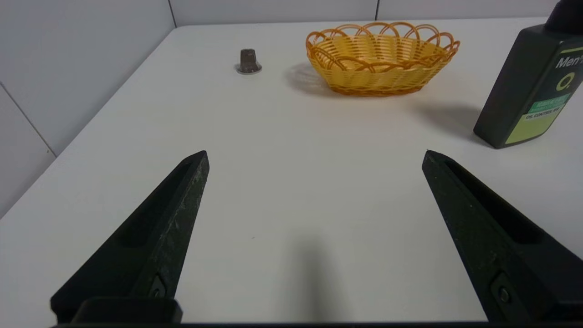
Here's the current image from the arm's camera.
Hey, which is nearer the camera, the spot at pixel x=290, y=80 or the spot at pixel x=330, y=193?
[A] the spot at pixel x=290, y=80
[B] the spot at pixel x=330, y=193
B
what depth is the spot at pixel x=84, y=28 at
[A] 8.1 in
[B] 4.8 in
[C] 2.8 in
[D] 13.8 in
D
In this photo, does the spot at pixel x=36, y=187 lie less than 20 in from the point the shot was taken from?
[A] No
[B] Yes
B
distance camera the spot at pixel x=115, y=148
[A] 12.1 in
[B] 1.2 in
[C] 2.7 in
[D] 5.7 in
A
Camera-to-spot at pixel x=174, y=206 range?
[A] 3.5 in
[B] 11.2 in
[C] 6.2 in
A
